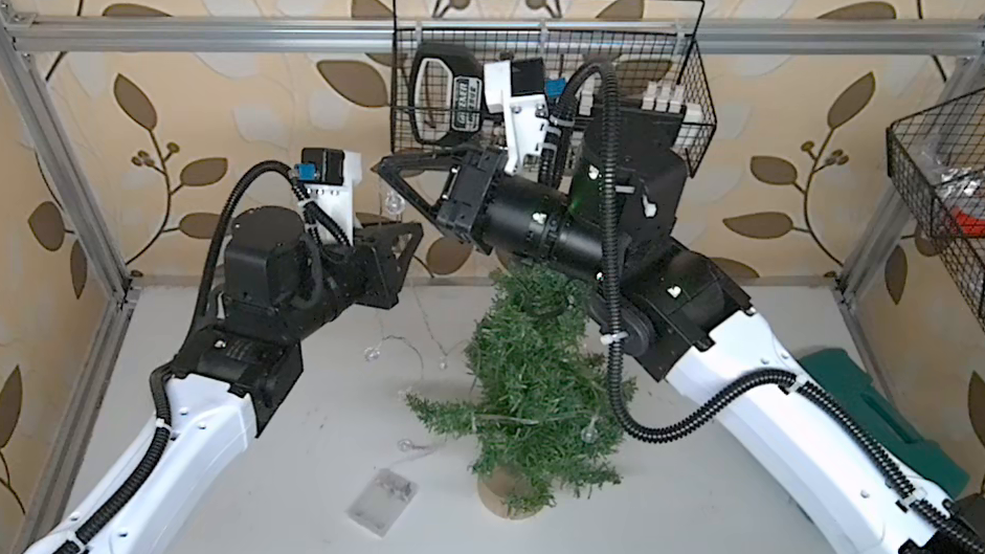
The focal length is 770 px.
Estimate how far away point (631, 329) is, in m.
0.520
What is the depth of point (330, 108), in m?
1.026
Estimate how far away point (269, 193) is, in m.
1.139
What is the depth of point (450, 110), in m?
0.874
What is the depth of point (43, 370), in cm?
99.3
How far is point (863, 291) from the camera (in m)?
1.245
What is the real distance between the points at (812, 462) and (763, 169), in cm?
75.1
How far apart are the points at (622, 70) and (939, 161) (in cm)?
37.1
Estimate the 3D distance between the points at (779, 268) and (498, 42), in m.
0.629
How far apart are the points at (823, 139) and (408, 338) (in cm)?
67.1
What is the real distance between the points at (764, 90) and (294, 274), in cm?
73.4
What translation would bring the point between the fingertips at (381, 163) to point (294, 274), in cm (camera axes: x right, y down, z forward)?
-6.8, 9.0, -1.0
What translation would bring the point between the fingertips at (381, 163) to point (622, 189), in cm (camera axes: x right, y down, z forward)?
16.3, 4.8, -12.7
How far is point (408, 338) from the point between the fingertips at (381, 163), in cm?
27.3
